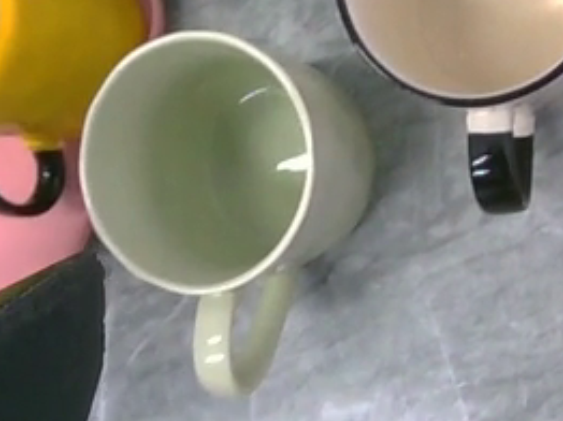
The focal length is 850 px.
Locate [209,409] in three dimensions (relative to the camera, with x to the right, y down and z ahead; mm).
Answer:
(-31, 88, 386)

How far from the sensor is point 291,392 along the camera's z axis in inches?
14.60

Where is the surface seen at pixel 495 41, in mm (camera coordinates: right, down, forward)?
(86, -68, 330)

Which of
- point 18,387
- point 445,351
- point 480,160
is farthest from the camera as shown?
point 445,351

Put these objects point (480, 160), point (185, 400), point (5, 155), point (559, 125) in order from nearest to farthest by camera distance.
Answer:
point (480, 160)
point (559, 125)
point (185, 400)
point (5, 155)

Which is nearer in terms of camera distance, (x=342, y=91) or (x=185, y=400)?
(x=342, y=91)

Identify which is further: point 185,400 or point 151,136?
point 185,400

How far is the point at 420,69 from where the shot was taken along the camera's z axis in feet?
0.929

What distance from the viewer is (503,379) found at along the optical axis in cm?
33.6

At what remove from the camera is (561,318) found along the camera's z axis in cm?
32.6

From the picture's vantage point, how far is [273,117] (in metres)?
0.367

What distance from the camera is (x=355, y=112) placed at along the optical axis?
1.110ft

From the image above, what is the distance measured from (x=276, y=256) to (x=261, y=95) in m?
0.112

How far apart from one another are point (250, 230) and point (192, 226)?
1.39 inches

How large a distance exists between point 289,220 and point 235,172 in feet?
0.102

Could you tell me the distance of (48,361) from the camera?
12.9cm

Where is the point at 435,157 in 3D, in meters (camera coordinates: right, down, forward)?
(0.063, -0.022, 0.343)

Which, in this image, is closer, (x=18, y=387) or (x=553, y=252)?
(x=18, y=387)

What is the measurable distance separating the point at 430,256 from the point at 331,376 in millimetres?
68

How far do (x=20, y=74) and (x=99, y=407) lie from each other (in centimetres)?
16.4

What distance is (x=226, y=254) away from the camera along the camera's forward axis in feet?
1.103

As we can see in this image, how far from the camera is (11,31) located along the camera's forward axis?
0.315 metres

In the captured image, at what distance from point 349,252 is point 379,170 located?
0.121 feet
